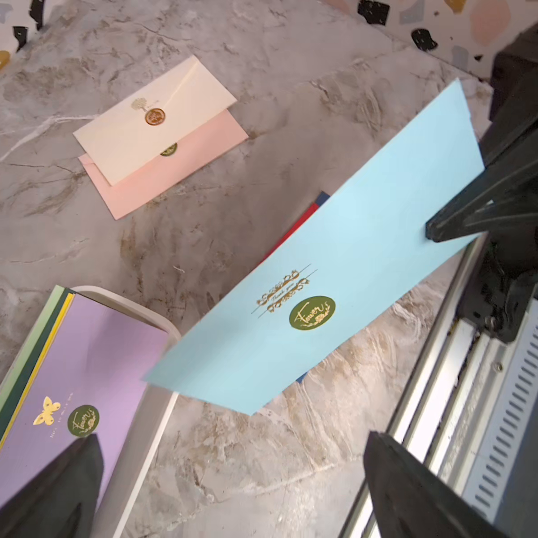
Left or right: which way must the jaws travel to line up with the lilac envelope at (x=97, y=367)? left
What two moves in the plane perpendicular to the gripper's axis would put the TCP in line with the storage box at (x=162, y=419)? 0.068 m left, 0.157 m down
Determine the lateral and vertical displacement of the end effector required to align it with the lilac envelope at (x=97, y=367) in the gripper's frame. 0.141 m left, 0.132 m down
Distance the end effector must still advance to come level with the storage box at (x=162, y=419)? 0.141 m
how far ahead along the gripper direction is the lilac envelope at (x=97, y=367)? 0.180 m
